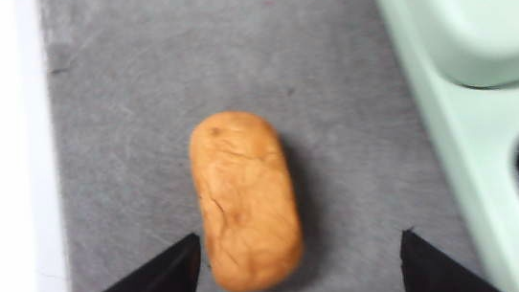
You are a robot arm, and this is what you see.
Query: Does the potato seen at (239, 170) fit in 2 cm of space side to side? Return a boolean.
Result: false
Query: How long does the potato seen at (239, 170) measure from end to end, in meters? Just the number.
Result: 0.088
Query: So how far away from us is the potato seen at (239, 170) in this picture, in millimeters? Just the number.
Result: 206
